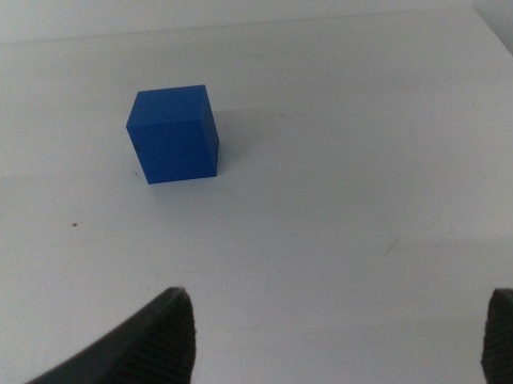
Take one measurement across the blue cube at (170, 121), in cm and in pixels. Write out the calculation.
Real size ≈ 7.0 cm
Endpoints: (167, 89), (178, 180)
Apparent size = √((178 - 167)² + (180 - 89)²) = 92 px
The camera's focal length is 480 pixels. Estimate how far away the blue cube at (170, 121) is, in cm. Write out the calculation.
Depth = focal length × real size / apparent size = 480 × 7.0 / 92 = 36.5 cm
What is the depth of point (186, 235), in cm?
32.5
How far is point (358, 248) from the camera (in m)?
0.307
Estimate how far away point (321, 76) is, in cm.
48.6
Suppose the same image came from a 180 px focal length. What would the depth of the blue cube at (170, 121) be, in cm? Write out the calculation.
Depth = focal length × real size / apparent size = 180 × 7.0 / 92 = 13.7 cm
